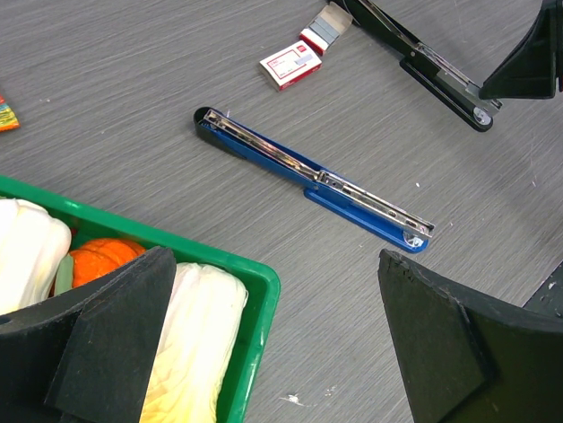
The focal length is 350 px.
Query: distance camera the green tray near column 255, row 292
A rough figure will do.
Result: about 0.30 m
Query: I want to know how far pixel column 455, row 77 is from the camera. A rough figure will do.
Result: about 0.46 m
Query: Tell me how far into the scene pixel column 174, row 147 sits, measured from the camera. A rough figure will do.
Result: about 0.37 m
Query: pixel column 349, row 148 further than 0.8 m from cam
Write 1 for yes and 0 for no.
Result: 0
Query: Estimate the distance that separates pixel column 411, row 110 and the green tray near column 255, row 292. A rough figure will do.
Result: about 0.32 m
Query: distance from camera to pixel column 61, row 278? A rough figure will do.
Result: about 0.23 m
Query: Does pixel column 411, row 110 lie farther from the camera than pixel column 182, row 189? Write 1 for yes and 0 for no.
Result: 1
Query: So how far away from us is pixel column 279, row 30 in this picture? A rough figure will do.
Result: about 0.44 m
